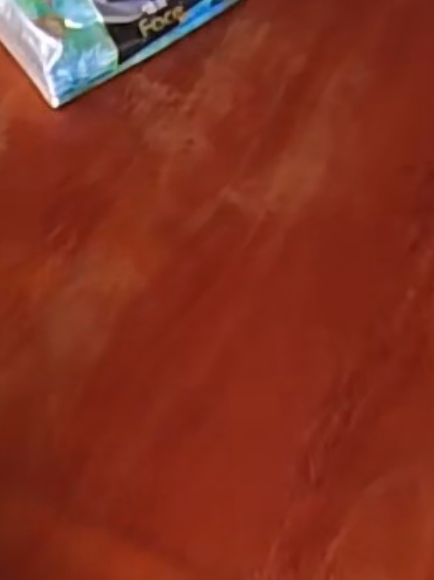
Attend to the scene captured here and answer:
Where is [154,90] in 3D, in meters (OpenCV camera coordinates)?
(-0.034, -0.108, 0.502)

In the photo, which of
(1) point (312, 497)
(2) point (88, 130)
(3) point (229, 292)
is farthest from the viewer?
(2) point (88, 130)

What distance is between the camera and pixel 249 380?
430 millimetres

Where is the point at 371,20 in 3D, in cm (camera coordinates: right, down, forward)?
(8.9, -15.4, 52.6)

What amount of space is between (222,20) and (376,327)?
0.660 feet

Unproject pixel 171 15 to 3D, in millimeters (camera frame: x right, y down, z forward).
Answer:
(-25, -147, 493)

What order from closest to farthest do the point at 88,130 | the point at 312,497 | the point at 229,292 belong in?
the point at 312,497 < the point at 229,292 < the point at 88,130

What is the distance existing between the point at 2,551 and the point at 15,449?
0.041 metres

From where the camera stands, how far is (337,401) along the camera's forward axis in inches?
16.76

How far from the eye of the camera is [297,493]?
0.409 meters

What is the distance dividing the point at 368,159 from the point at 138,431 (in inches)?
7.15

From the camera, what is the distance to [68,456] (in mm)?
418

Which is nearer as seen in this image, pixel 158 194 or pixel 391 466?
pixel 391 466

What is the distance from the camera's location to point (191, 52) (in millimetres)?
516

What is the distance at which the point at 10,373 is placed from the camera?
437 millimetres

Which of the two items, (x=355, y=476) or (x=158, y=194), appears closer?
(x=355, y=476)

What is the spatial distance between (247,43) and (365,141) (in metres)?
0.089

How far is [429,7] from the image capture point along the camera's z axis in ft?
1.748

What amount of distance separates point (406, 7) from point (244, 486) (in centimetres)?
29.1

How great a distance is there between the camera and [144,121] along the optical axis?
49.5 cm

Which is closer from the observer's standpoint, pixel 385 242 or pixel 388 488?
pixel 388 488

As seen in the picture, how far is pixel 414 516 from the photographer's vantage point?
0.405 m

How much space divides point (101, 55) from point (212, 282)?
0.134 metres
